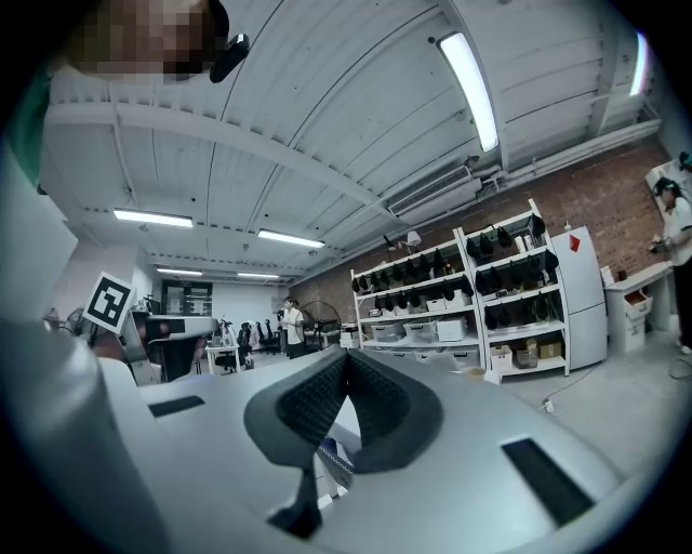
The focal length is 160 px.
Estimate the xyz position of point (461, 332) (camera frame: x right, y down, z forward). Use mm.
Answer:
(1569, 779, 1848)

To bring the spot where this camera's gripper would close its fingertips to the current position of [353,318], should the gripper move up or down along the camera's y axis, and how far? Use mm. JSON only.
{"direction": "down", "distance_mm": 1188}

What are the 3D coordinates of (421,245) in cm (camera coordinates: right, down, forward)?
(155.3, -59.5, 308.3)

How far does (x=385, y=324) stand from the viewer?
10.365ft

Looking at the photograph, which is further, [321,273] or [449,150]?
[321,273]

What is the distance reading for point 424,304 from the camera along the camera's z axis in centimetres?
227.8

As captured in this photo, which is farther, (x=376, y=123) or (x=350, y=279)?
(x=350, y=279)

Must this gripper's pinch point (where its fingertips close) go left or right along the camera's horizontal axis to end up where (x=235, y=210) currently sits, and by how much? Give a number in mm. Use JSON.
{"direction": "left", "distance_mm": 1928}

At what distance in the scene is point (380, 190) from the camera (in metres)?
2.548

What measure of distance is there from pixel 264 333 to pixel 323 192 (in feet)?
19.580

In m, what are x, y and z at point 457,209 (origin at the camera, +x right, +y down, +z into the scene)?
(2.014, -1.155, 2.436)

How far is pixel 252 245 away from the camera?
12.549 feet

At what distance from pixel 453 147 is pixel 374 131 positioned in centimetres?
115.6

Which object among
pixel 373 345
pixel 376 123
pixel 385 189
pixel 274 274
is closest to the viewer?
pixel 376 123

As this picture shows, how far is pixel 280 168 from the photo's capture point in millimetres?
1855

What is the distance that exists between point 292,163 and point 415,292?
2.360m

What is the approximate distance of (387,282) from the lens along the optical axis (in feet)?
9.174

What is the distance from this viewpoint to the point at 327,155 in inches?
70.04

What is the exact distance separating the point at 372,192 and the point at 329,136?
4.049 feet

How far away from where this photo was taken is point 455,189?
6.705ft

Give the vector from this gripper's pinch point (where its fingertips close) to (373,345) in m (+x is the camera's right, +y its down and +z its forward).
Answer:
(0.569, 1.301, 2.831)

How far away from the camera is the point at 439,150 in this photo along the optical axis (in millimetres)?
1724

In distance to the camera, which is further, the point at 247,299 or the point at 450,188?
the point at 247,299

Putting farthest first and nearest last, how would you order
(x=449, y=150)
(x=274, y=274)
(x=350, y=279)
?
(x=274, y=274) → (x=350, y=279) → (x=449, y=150)

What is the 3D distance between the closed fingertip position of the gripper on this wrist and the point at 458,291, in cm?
235.9

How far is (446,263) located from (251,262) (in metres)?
5.329

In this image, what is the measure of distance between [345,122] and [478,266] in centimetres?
233.0
